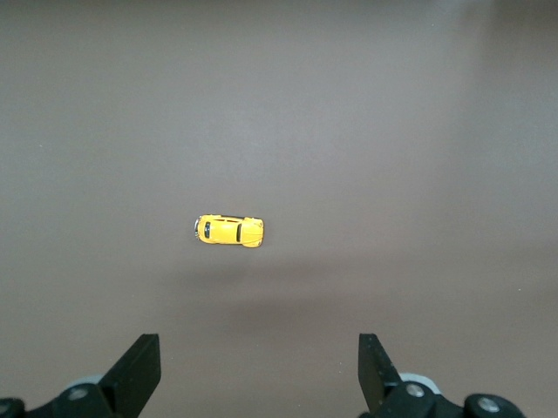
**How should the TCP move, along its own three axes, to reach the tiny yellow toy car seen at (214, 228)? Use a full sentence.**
In gripper coordinates, the offset from the fingertips to the tiny yellow toy car seen at (214, 228) is 3.8 inches to the left, 0.2 inches up and 14.4 inches forward.

